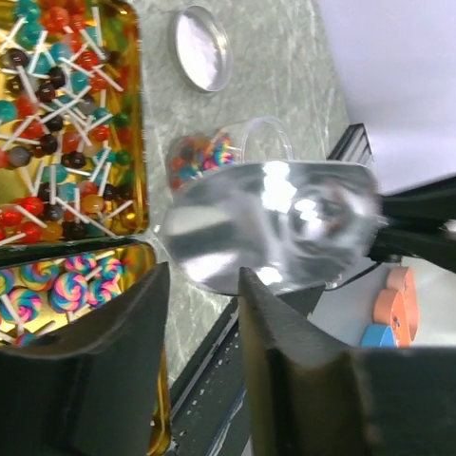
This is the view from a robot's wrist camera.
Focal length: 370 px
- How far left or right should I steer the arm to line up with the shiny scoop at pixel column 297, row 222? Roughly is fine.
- Roughly 4 cm to the right for the shiny scoop at pixel column 297, row 222.
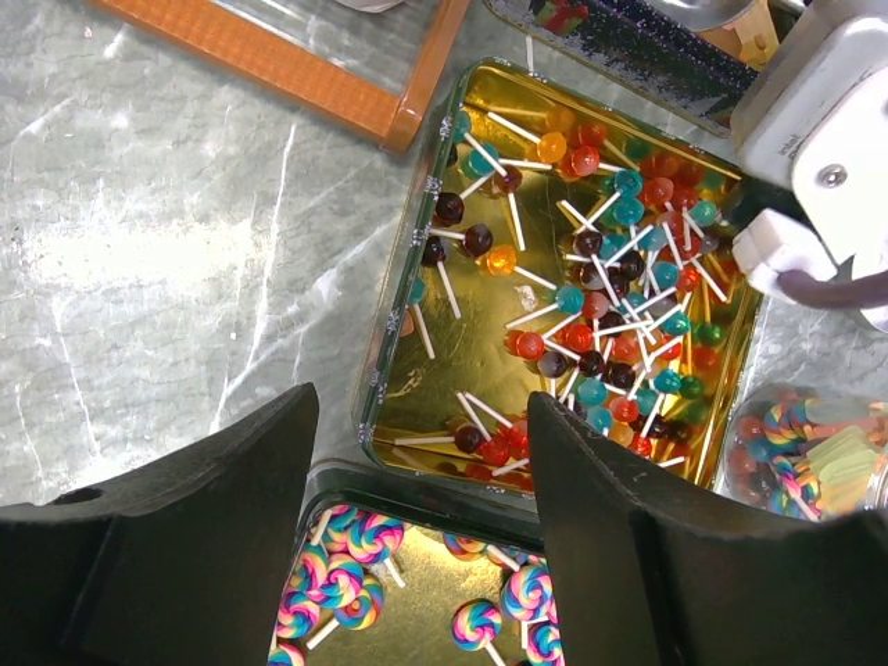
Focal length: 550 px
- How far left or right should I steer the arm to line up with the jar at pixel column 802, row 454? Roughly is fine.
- Roughly 20 cm to the right for the jar at pixel column 802, row 454.
